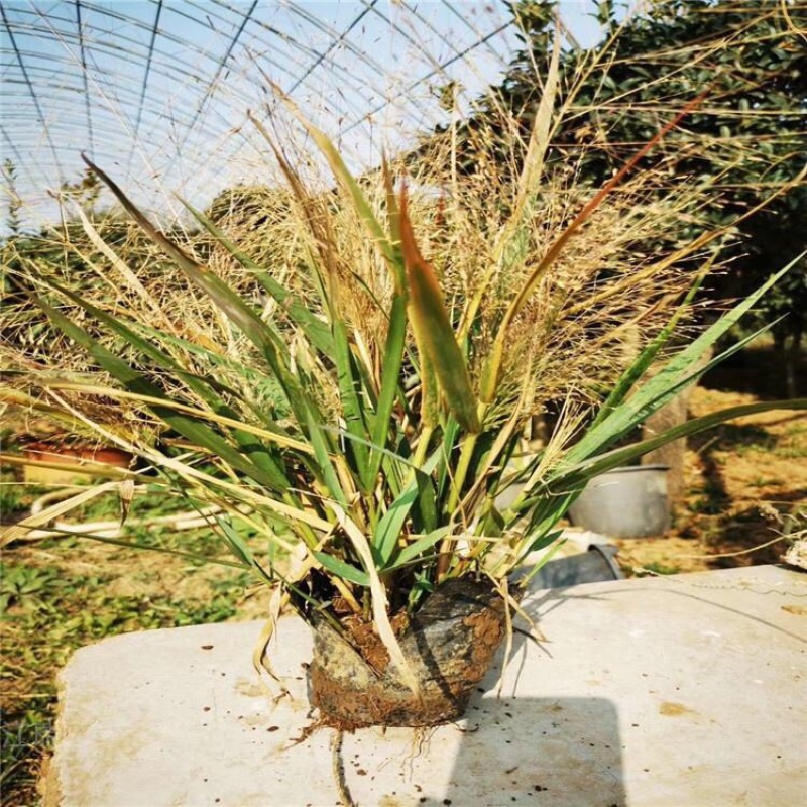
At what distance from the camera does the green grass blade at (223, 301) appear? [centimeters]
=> 83.6
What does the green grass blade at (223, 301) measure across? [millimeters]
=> 16
